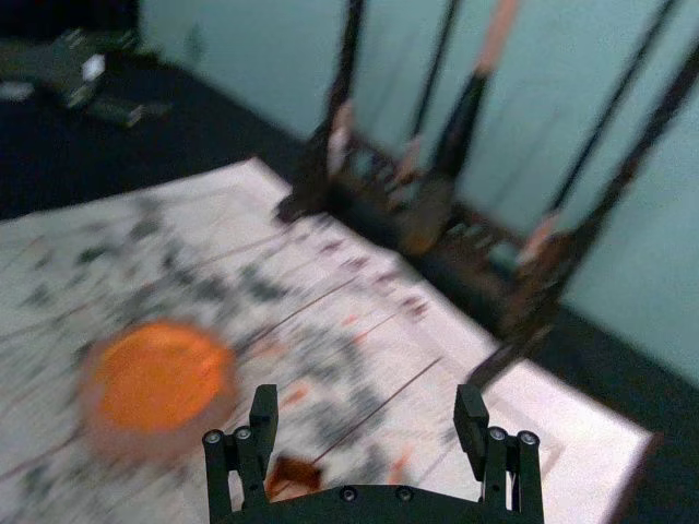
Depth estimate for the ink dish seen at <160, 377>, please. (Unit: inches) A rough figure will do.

It's 11 in away.

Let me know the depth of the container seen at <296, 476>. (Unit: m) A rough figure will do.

It's 0.23 m away.

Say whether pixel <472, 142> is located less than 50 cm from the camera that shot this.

yes

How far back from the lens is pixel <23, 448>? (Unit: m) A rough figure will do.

It's roughly 0.24 m from the lens.

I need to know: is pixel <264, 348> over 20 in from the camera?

no

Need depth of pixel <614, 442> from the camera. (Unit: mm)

Roughly 295 mm from the viewpoint.

